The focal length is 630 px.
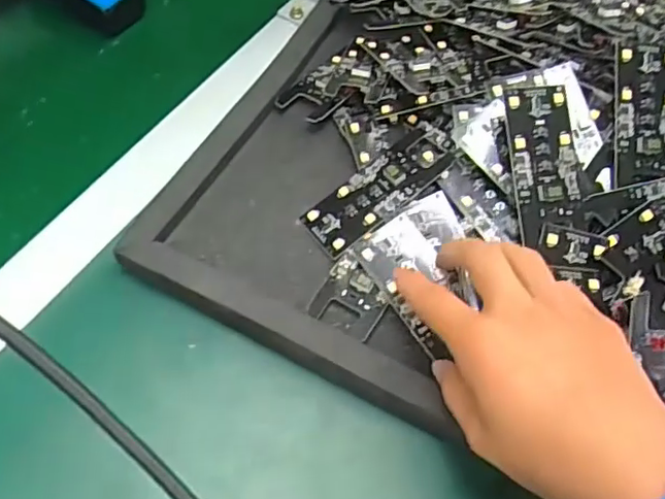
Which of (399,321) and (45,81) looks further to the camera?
(45,81)

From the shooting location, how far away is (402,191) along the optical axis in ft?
1.315

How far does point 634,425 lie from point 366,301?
0.162 m

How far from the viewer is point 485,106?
1.368 ft

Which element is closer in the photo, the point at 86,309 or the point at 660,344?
the point at 660,344

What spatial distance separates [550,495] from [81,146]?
1.228 feet

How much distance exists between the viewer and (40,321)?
14.39 inches

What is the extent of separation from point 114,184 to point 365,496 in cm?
25.3

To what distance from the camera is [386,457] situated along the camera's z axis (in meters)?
0.339

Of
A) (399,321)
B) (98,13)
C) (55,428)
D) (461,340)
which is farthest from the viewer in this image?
(98,13)

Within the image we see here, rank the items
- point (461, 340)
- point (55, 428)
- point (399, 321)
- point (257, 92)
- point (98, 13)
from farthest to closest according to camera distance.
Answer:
point (98, 13), point (257, 92), point (399, 321), point (55, 428), point (461, 340)

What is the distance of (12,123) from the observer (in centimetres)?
45.3

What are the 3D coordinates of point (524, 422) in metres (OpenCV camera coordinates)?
(0.082, 0.074, 0.271)

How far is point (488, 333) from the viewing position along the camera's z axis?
0.288 meters

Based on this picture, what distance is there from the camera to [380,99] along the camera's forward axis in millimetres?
443

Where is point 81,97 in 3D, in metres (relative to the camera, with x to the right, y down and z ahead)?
(-0.188, -0.114, 0.473)

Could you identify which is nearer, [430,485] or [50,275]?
[430,485]

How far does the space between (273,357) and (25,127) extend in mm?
254

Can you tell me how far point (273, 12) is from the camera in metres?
0.526

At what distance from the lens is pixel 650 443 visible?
246 millimetres

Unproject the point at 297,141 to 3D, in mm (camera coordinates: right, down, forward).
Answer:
(-25, -76, 443)

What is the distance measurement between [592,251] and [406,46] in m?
0.209

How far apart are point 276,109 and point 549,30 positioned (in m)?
0.205
